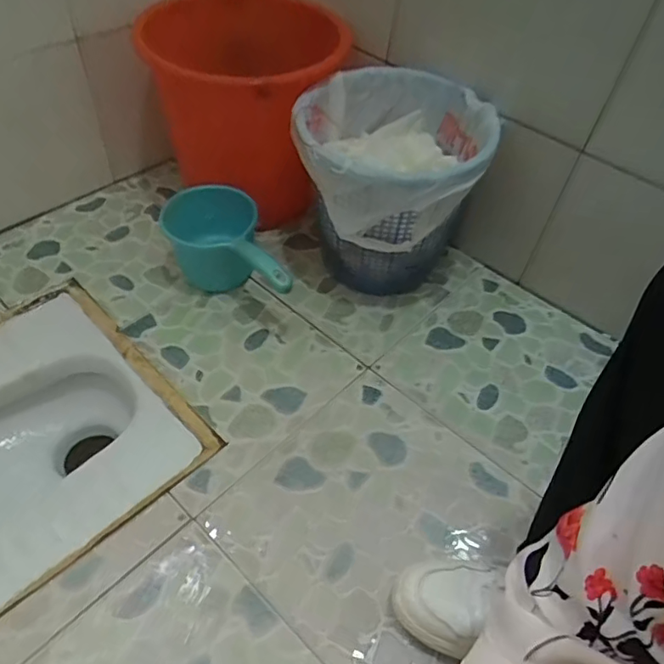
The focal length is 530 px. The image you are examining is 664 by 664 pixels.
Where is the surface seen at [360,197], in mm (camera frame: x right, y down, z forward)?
(36, -171, 670)

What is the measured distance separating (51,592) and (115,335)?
0.35 metres

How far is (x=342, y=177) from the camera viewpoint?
2.137 ft

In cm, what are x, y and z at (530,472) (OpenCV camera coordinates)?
(24.4, 17.3, 64.9)

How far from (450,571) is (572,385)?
0.34 m

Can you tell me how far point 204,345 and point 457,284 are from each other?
414 mm

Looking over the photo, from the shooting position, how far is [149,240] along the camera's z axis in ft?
2.95

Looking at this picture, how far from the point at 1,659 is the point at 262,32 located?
3.562ft

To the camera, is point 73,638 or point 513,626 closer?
point 513,626

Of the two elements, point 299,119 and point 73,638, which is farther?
point 299,119

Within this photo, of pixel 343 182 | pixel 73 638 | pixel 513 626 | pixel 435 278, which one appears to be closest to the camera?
pixel 513 626

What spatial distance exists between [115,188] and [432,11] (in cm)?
62.1

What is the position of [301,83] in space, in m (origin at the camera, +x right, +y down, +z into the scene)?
(-0.037, -0.303, 0.642)

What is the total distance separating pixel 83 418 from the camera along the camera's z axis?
780 millimetres

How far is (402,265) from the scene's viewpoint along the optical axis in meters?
0.77

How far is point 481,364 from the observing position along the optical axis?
2.457 feet

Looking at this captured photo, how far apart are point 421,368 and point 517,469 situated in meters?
0.18

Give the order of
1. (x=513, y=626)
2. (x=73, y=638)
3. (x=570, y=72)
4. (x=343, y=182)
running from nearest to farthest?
(x=513, y=626) < (x=73, y=638) < (x=570, y=72) < (x=343, y=182)

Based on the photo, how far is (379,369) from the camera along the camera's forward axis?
0.74 metres

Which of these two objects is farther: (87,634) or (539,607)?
(87,634)

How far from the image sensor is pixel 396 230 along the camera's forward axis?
704mm

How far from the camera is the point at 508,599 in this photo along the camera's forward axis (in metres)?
0.32

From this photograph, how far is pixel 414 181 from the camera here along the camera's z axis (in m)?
0.61
